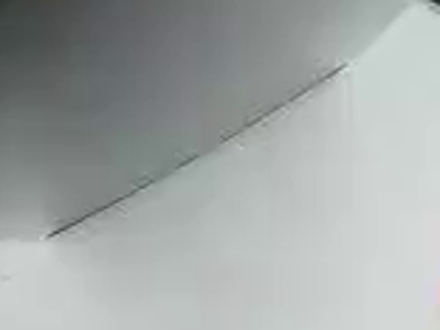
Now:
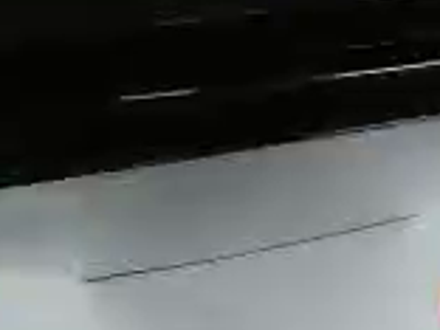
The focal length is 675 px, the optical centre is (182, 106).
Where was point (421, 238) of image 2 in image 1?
[348, 90]
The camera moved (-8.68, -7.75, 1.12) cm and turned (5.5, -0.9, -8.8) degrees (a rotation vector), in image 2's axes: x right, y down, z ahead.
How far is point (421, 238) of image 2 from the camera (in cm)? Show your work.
Same point in image 1: (348, 90)
Lens distortion: small
Corrected for the turn = (348, 90) rotated by (-5.5, 0.9, 8.8) degrees = (355, 181)
Parallax in x = 355 - 421 = -66 px
Pixels from centre = 355 - 182 = 173 px
Depth = (focal length * move right - pixels from centre * move ahead) / parallax = (675 * (-8.68) - 173 * 1.12) / (-66) = (-5859 - 193.76) / (-66) = -6052.76 / (-66) = 91.7 cm
